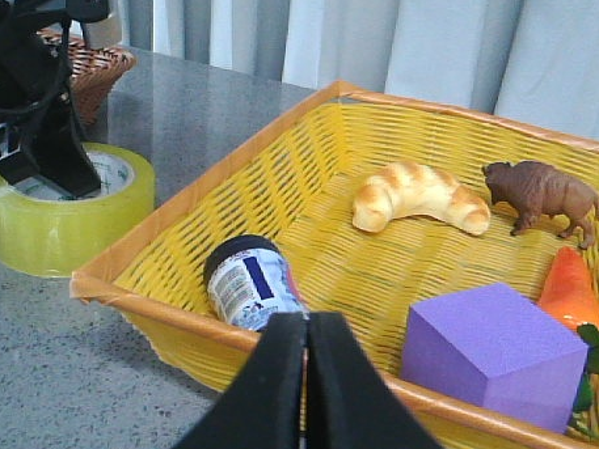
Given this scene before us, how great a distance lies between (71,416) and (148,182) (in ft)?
0.508

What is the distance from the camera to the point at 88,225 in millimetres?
372

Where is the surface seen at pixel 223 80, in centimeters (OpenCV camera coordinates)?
(-8.4, -16.0, 71.0)

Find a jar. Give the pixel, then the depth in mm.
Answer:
[252, 283], 310 mm

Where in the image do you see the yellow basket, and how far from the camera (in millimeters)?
(324,139), 483 millimeters

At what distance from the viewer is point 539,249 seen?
435 mm

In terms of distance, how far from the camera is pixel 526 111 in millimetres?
609

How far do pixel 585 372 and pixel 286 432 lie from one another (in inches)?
10.11

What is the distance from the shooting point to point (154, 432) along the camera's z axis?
302 mm

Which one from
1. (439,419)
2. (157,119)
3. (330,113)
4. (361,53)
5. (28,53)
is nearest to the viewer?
(439,419)

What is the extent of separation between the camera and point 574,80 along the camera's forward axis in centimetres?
58.0

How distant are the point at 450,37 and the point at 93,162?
360 millimetres

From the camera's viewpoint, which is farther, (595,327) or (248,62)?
(248,62)

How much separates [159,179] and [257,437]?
17.20 inches

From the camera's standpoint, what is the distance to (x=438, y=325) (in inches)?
11.19

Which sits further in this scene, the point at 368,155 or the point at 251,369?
the point at 368,155

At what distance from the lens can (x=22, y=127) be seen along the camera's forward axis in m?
0.359

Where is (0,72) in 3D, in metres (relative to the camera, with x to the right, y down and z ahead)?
(-0.161, -0.082, 0.351)

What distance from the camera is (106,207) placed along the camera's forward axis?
1.234ft
